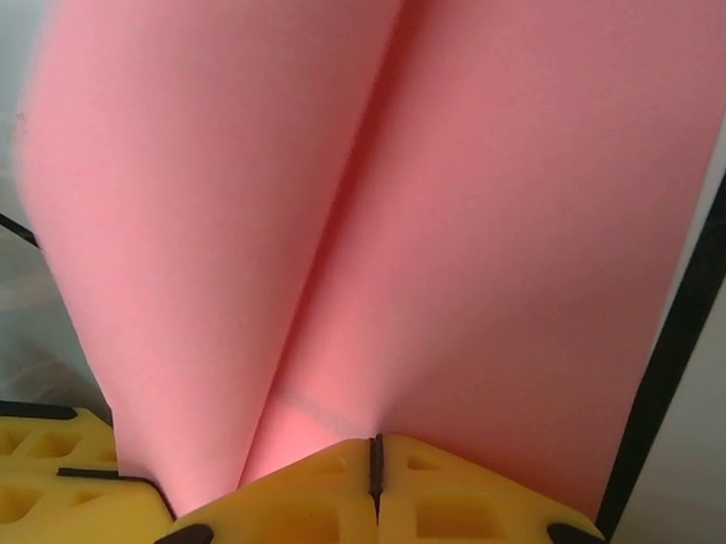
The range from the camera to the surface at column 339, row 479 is 7.5 cm.
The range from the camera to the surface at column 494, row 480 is 7.3 cm.
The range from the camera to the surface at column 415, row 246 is 8.0 cm.
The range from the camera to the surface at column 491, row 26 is 6.6 cm.
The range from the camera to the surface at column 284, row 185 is 9.2 cm.
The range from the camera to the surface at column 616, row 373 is 6.7 cm.
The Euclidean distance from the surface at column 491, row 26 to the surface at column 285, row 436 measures 8.3 cm.
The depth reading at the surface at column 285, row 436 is 10.9 cm.
